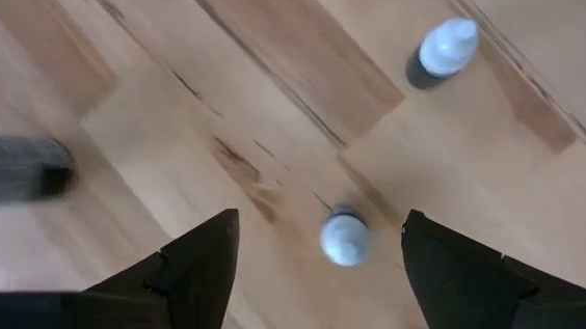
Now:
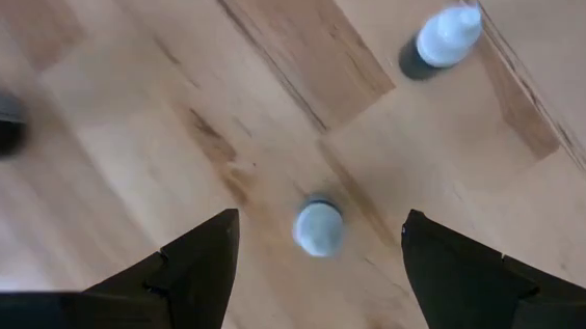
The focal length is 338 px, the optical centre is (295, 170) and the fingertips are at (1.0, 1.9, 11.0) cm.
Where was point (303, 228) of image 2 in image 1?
[330, 240]
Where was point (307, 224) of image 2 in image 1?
[333, 235]
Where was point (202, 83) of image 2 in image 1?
[223, 112]
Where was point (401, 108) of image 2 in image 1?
[413, 117]
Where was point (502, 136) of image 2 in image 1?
[516, 135]
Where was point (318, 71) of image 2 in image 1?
[330, 90]
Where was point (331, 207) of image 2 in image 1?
[355, 218]
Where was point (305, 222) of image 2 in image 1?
[332, 234]
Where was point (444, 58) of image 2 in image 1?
[446, 69]
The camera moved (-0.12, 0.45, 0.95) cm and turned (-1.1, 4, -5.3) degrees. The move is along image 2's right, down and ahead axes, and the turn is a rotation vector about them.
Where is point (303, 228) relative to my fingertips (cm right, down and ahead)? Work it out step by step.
In image 1: (330, 240)
Lens distortion: small
With the camera's turn undone = (330, 240) rotated by (1.1, -4, 5.3) degrees = (300, 235)
Shift in y = 235 − 228 = 7 px, too small to triangulate
Depth by eye ≈ 12.7 cm
Right of the camera = (x − centre x) × depth / focal length = (303 − 295) × 12.7 / 338 = 0.3 cm
Down from the camera = (y − centre y) × depth / focal length = (228 − 170) × 12.7 / 338 = 2.2 cm
Offset = (right, down, depth) − fingertips = (0.3, 2.2, 12.7) − (1.0, 1.9, 11.0) = (-0.7, 0.3, 1.7) cm
Between the fingers? no
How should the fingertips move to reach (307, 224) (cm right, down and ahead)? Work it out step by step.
In image 1: (333, 235)
Lens distortion: small
With the camera's turn undone = (333, 235) rotated by (1.1, -4, 5.3) degrees = (303, 230)
Shift in y = 230 − 224 = 6 px, too small to triangulate
Depth by eye ≈ 12.6 cm
Right of the camera = (x − centre x) × depth / focal length = (307 − 295) × 12.6 / 338 = 0.4 cm
Down from the camera = (y − centre y) × depth / focal length = (224 − 170) × 12.6 / 338 = 2.0 cm
Offset = (right, down, depth) − fingertips = (0.4, 2.0, 12.6) − (1.0, 1.9, 11.0) = (-0.6, 0.1, 1.6) cm
Between the fingers? maybe
